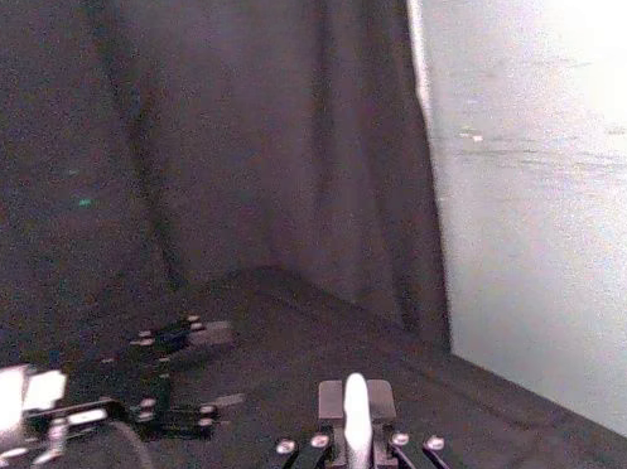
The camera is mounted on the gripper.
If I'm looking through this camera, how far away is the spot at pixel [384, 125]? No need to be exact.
871 mm
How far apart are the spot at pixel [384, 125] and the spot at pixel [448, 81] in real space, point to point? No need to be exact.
131 mm
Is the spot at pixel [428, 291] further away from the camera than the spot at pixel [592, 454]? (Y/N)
Y
